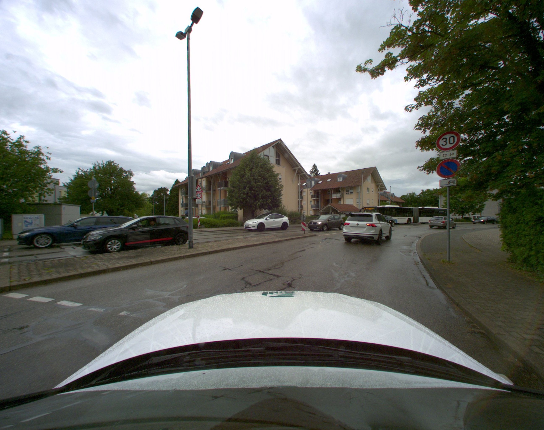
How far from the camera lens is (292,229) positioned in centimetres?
2030

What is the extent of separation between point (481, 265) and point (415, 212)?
3232 cm

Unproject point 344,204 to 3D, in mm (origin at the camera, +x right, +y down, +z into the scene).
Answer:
(14023, -1846, 41340)

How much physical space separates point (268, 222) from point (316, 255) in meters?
11.4

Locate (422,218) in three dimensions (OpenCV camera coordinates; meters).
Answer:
(24.50, 0.73, 33.95)

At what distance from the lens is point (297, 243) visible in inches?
412

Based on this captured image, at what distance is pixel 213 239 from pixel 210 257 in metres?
5.25

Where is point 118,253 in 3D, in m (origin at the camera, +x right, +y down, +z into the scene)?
(-5.26, 1.30, 6.82)

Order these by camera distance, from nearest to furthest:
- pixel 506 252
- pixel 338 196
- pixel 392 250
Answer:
1. pixel 506 252
2. pixel 392 250
3. pixel 338 196

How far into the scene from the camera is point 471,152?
6258mm

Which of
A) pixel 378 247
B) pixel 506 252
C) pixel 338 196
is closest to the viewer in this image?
pixel 506 252

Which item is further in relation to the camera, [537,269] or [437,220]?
[437,220]

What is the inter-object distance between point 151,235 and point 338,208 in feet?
108

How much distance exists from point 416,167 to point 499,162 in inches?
101

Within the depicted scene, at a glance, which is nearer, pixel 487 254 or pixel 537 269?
pixel 537 269

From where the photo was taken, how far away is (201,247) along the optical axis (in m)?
8.27

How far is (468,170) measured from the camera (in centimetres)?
534

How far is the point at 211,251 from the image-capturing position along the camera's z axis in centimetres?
774

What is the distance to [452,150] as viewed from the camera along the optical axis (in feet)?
20.5

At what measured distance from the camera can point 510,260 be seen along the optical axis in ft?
18.8

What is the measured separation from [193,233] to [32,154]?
1464 cm

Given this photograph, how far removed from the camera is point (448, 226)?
23695 mm

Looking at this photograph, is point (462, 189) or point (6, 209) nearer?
point (462, 189)
